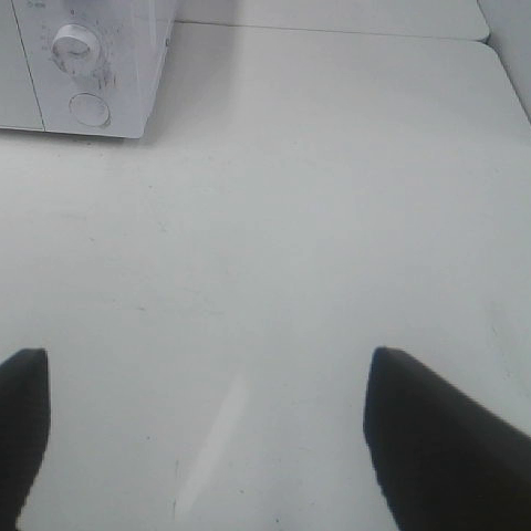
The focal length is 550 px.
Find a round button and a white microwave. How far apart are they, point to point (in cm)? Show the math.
Round button: pixel (91, 111), depth ≈ 49.8 cm
White microwave: pixel (39, 65), depth ≈ 46.8 cm
Difference across the image ≈ 4.8 cm
Depth difference = 49.8 − 46.8 = 3.0 cm
Total distance = √(difference across the image² + depth difference²) = √(4.8² + 3.0²) = 5.7 cm
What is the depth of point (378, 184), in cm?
51.2
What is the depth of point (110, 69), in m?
0.46
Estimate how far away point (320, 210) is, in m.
0.49
